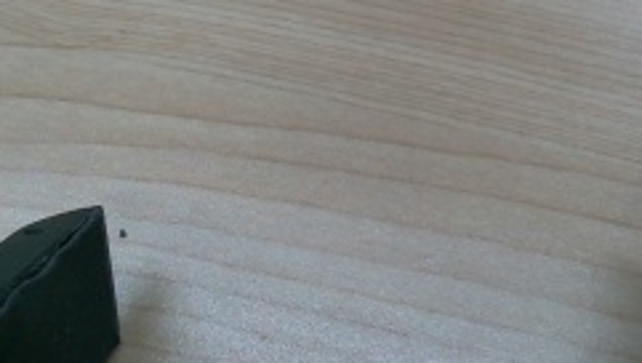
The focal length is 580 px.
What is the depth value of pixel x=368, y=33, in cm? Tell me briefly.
Estimated at 12.4 cm.
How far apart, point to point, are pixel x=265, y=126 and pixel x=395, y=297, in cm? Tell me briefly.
Looks like 4.2 cm.
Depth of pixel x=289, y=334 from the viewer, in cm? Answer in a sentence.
It's 9.4 cm away.
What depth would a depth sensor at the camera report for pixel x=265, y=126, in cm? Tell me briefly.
Somewhere near 11.4 cm.
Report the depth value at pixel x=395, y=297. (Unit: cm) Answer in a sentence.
The depth is 9.7 cm.
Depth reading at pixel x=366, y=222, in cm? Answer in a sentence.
I'd say 10.3 cm.
